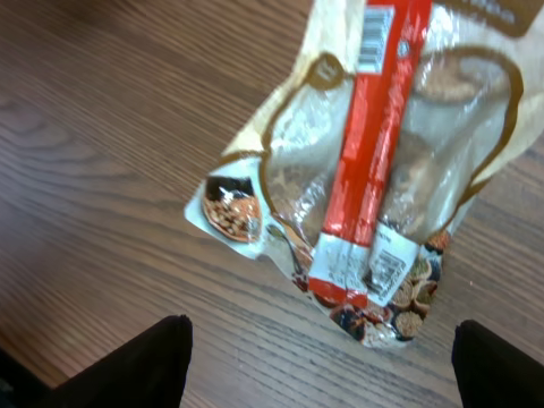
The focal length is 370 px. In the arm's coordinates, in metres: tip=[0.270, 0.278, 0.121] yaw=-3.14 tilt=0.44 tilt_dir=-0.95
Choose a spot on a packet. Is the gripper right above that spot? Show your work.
Packet: pixel (396, 183)
Spot straight below the gripper: (374, 258)
Offset right in the picture: about 0.009 m
Offset up in the picture: about 0.039 m
Picture right, in the arm's axes = (cos(yaw), sin(yaw)) = (cos(-3.14), sin(-3.14)) = (-1.000, -0.002)
Picture up, in the arm's axes = (-sin(yaw), cos(yaw)) = (0.002, -1.000)
Move = offset right * picture right + offset up * picture up = 0.009 * (-1.000, -0.002) + 0.039 * (0.002, -1.000) = (-0.009, -0.039) m
New position = tip + move = (0.270, 0.278) + (-0.009, -0.039) = (0.261, 0.239) m
Length of the move = sqrt((-0.009)^2 + (-0.039)^2) = 0.040 m
Lined up (within 0.02 m)? 0.040 >= 0.02, so no
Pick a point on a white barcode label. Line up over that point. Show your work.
White barcode label: pixel (375, 35)
Spot straight below the gripper: (374, 258)
Offset right in the picture: about -0.002 m
Offset up in the picture: about 0.111 m
Picture right, in the arm's axes = (cos(yaw), sin(yaw)) = (cos(-3.14), sin(-3.14)) = (-1.000, -0.002)
Picture up, in the arm's axes = (-sin(yaw), cos(yaw)) = (0.002, -1.000)
Move = offset right * picture right + offset up * picture up = -0.002 * (-1.000, -0.002) + 0.111 * (0.002, -1.000) = (0.002, -0.111) m
New position = tip + move = (0.270, 0.278) + (0.002, -0.111) = (0.272, 0.167) m
Length of the move = sqrt(0.002^2 + (-0.111)^2) = 0.111 m
Lined up before moving (within 0.02 m)? 0.111 >= 0.02, so no
